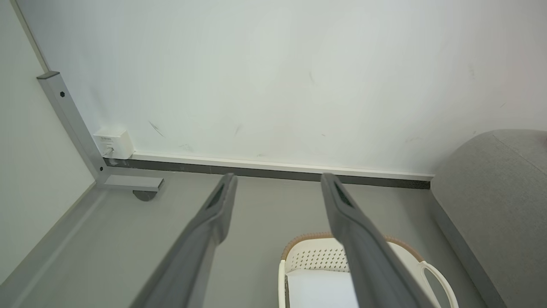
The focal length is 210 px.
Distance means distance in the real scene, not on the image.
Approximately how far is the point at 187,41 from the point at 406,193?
2.857 feet

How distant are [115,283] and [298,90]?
2.200 feet

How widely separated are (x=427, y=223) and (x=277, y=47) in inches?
28.21

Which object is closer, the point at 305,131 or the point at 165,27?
the point at 165,27

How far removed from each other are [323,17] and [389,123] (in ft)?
1.194

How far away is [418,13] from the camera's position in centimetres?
46.5

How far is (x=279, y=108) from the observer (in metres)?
0.621

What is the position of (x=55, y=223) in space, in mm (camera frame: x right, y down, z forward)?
(-532, 146, 480)

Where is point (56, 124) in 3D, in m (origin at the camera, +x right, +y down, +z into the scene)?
(-0.516, -0.093, 0.468)

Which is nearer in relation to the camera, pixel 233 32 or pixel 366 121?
pixel 233 32

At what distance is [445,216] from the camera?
579mm

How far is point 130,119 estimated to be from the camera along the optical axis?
65.5cm

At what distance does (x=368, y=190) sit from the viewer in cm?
77.6

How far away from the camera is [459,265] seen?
562mm

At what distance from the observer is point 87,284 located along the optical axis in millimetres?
463

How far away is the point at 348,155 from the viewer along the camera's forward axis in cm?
72.0

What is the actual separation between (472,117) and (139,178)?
104.1 cm

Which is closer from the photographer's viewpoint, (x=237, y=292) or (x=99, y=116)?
(x=237, y=292)

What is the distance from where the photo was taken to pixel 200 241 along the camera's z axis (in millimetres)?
71

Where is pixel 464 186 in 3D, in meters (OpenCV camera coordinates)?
(0.491, 0.058, 0.519)

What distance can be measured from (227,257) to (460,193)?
0.633m
